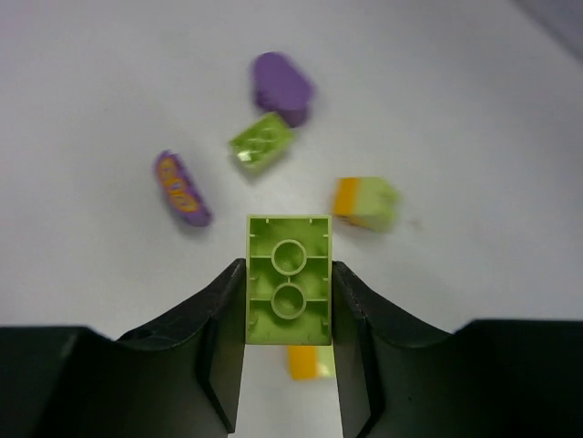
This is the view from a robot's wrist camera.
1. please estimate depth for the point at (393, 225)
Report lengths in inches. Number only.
11.8
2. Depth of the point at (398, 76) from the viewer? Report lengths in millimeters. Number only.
334
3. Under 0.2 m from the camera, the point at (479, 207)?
no
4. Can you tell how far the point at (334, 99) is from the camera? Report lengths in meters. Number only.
0.325
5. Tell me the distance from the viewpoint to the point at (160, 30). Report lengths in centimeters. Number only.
33.3
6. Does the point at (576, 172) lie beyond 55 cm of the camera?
no
